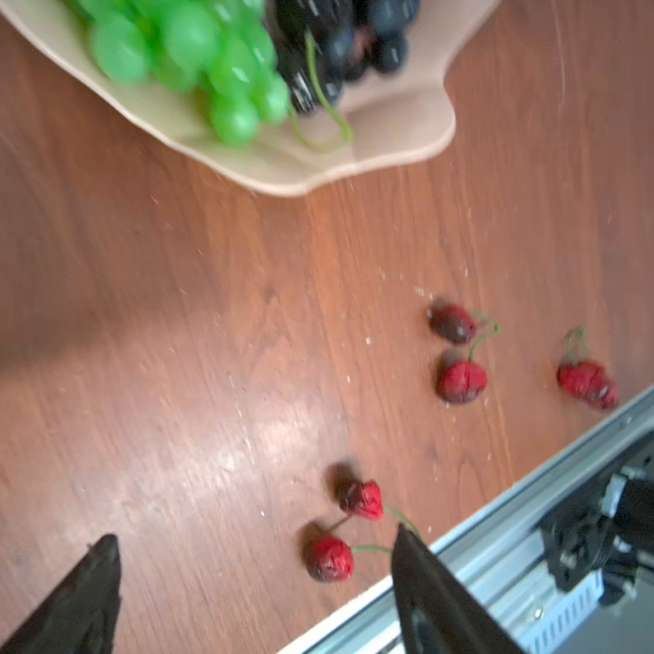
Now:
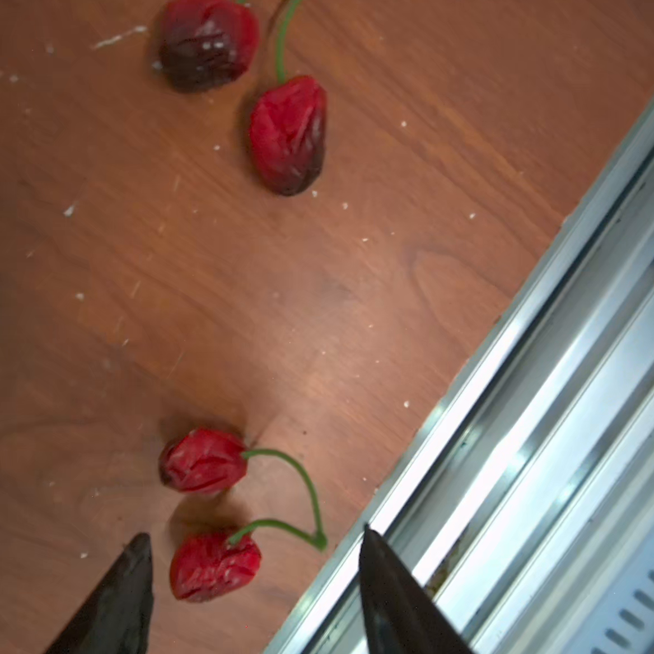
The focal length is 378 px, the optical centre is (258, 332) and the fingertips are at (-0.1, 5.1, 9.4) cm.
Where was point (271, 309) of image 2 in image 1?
[408, 444]
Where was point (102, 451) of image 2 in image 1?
[309, 462]
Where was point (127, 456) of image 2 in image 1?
[316, 472]
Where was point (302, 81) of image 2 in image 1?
[482, 370]
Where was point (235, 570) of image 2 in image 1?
[346, 568]
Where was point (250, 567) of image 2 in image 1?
[350, 570]
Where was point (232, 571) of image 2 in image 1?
[345, 568]
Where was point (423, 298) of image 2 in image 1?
[458, 481]
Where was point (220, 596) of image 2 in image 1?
[328, 581]
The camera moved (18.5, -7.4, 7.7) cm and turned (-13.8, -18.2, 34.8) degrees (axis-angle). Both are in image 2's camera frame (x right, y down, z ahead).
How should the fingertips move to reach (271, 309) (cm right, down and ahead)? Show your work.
Match in image 1: (408, 444)
Lens distortion: small
With the camera's turn undone = (408, 444) rotated by (13.8, 18.2, -34.8) degrees = (583, 202)
Parallax in x = 583 − 271 = 312 px
Pixels from centre = 583 − 258 = 325 px
Depth = (focal length × move right − pixels from centre × move ahead) ÷ parallax = (378 × 18.5 − 325 × 7.7) ÷ 312 = (6993 − 2502.5) ÷ 312 = 4490.5 ÷ 312 = 14.4 cm
Right of the camera = (x − centre x) × depth ÷ focal length = (271 − 258) × 14.4 ÷ 378 = 0.5 cm
Down from the camera = (y − centre y) × depth ÷ focal length = (309 − 332) × 14.4 ÷ 378 = -0.9 cm
From the fingertips = (right, down, depth) − fingertips = (0.5, -0.9, 14.4) − (-0.1, 5.1, 9.4) = (0.6, -6.0, 5.0) cm
Between the fingers? no
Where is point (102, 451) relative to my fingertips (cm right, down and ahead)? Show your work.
Match in image 1: (309, 462)
Lens distortion: small
With the camera's turn undone = (309, 462) rotated by (13.8, 18.2, -34.8) degrees = (475, 287)
Parallax in x = 475 − 102 = 373 px
Pixels from centre = 475 − 258 = 217 px
Depth = (focal length × move right − pixels from centre × move ahead) ÷ parallax = (378 × 18.5 − 217 × 7.7) ÷ 373 = (6993 − 1670.9) ÷ 373 = 5322.1 ÷ 373 = 14.3 cm
Right of the camera ≈ -5.9 cm
Down from the camera ≈ 4.2 cm
From the fingertips = (right, down, depth) − fingertips = (-5.9, 4.2, 14.3) − (-0.1, 5.1, 9.4) = (-5.8, -0.9, 4.9) cm
Between the fingers? no
